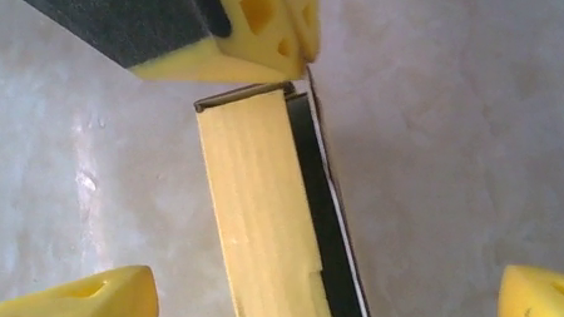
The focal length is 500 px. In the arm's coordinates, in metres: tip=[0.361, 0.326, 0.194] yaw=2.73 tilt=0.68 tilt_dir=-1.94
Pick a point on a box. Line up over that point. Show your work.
Box: pixel (253, 226)
Spot straight below the gripper: (333, 269)
Offset right in the image ≈ -0.022 m
Offset up in the image ≈ 0.011 m
Image right, in the arm's axes = (cos(yaw), sin(yaw)) = (cos(2.73), sin(2.73)) = (-0.916, 0.400)
Image up, in the arm's axes = (-sin(yaw), cos(yaw)) = (-0.400, -0.916)
Move = offset right × image right + offset up × image up = -0.022 × (-0.916, 0.400) + 0.011 × (-0.400, -0.916) = (0.016, -0.019) m
New position = tip + move = (0.361, 0.326) + (0.016, -0.019) = (0.377, 0.307) m
Distance to move = √(0.016² + (-0.019)²) = 0.025 m
Lined up before the move (within 0.02 m)? 0.025 ≥ 0.02, so no
